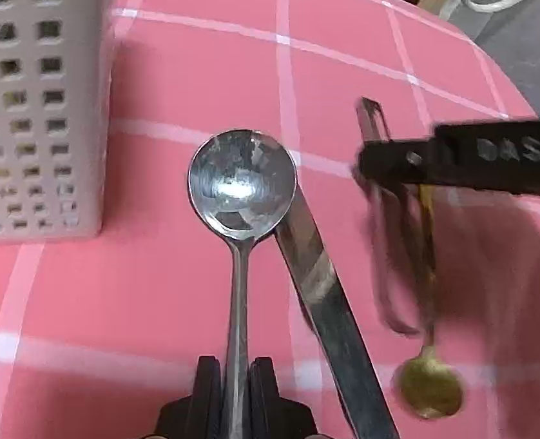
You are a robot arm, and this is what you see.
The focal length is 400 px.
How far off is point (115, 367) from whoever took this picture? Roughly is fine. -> 0.11 meters
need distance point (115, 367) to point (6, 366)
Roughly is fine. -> 0.04 meters
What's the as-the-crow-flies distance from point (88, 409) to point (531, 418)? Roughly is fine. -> 0.20 meters
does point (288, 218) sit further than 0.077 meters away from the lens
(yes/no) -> Yes
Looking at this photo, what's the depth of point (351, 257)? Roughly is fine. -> 0.16 meters
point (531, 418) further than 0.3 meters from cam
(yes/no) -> No
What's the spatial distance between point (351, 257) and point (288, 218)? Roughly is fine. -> 0.03 meters
